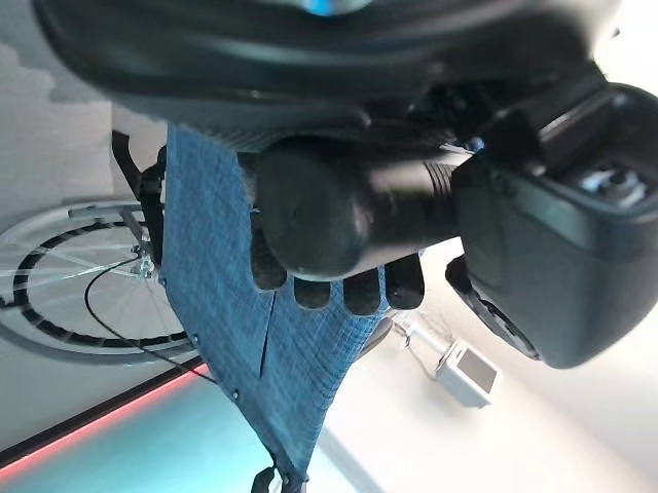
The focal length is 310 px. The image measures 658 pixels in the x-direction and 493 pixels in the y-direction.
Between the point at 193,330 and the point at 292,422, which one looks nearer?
the point at 292,422

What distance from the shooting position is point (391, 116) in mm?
63

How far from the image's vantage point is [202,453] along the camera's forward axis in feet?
3.510

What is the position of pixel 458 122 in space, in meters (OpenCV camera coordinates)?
(0.023, -0.027, 0.062)

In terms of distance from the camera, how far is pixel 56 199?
0.673m

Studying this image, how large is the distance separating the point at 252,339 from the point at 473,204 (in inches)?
12.66

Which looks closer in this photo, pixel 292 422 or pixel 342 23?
pixel 342 23

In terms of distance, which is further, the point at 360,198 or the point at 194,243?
the point at 194,243

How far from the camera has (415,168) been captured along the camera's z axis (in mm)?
73

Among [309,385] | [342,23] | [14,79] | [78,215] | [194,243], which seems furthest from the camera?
[78,215]

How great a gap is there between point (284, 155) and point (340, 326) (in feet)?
0.556

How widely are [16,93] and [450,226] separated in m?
0.802

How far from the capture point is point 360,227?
0.060m

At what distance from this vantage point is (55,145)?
61.7 centimetres

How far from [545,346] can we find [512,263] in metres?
0.020

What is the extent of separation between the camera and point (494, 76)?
5.0cm

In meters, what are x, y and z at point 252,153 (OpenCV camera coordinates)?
(-0.024, -0.028, 0.082)

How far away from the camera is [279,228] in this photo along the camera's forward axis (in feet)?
0.243

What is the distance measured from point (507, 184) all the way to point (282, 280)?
98mm

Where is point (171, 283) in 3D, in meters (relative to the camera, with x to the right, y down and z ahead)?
(-0.271, 0.041, 0.485)

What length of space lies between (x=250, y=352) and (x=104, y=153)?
64.9 cm

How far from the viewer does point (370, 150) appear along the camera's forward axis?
0.222 feet

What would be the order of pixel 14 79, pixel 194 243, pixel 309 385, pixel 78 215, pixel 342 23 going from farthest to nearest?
pixel 78 215, pixel 14 79, pixel 194 243, pixel 309 385, pixel 342 23
